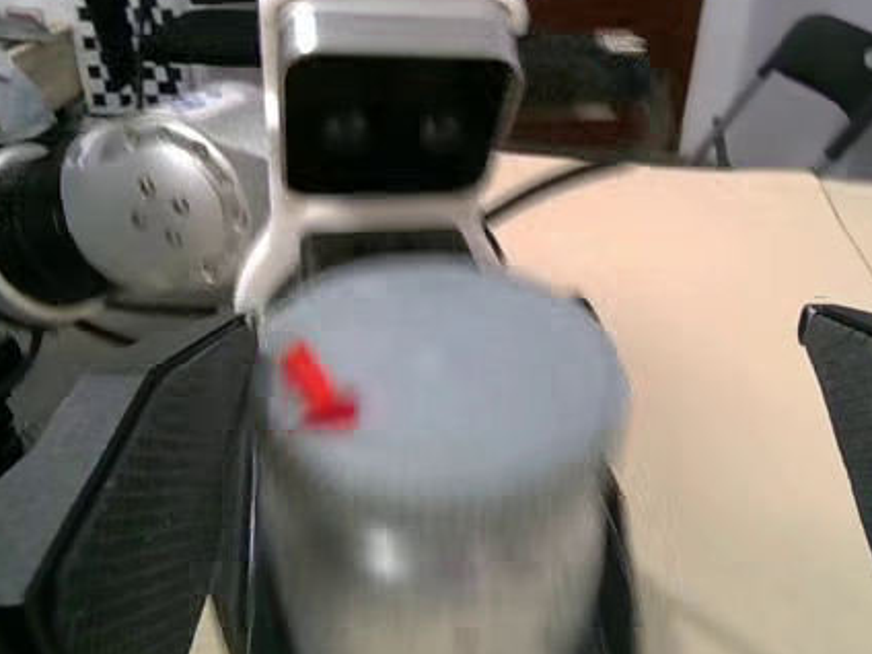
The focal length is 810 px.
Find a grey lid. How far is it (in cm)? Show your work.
Location: (488, 383)
Edges: (270, 400), (618, 361)
Size in the image = √((618 - 270)² + (400 - 361)²) = 350 px
Real size ≈ 4.3 cm
Depth = focal length × real size / size in the image = 810 × 4.3 / 350 = 10.0 cm
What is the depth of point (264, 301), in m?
0.16
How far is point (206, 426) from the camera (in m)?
0.08
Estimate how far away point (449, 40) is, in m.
0.14
